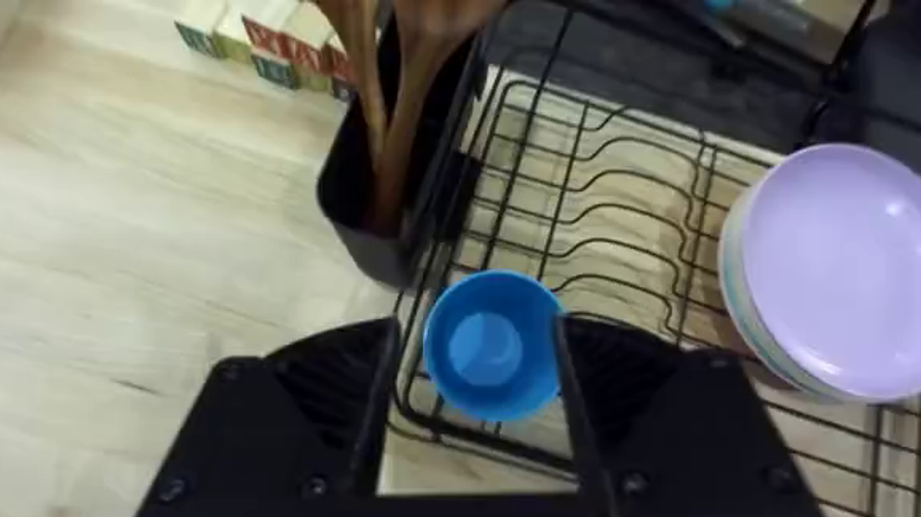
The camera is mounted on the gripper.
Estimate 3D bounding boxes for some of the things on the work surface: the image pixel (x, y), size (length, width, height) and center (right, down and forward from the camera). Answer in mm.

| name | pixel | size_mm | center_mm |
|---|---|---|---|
| wooden letter block | [230, 35] | [29, 22, 31] | [-169, -161, 446] |
| wooden letter block | [275, 69] | [34, 10, 29] | [-138, -139, 444] |

